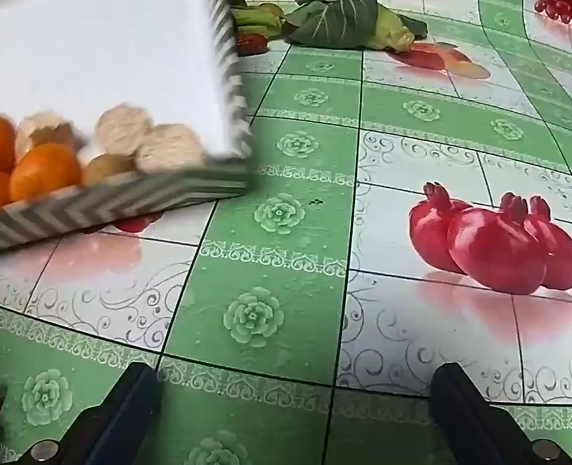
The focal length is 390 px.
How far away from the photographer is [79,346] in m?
0.122

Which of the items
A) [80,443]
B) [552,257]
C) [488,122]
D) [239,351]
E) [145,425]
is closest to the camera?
[80,443]

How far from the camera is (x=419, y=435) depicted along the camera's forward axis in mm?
101

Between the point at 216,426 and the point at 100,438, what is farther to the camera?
the point at 216,426

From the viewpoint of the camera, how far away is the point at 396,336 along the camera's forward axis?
4.88 inches

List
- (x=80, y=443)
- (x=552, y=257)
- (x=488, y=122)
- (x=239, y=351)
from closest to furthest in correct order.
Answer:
(x=80, y=443) → (x=239, y=351) → (x=552, y=257) → (x=488, y=122)

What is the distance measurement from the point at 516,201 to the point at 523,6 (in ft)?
1.166

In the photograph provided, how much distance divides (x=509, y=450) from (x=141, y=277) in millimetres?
133

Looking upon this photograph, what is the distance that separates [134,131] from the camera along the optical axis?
15.5 cm

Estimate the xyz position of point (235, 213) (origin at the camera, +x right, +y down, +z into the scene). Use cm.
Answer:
(-2.1, -0.8, 16.2)

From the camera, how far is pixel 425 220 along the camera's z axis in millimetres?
160

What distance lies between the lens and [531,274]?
140 millimetres

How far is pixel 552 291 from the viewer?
0.441 feet

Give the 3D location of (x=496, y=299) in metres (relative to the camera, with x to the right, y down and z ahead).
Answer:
(0.081, 0.025, 0.133)

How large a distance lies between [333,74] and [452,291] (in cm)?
17.7

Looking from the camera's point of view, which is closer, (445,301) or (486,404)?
(486,404)

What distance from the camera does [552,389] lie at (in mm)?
106

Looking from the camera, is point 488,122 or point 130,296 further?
point 488,122

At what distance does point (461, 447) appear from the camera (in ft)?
0.266

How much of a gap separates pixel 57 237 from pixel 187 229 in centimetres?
6.4

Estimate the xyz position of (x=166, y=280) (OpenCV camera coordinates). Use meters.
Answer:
(-0.045, 0.018, 0.141)

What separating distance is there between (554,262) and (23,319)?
229 mm

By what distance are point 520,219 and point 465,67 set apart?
0.583ft
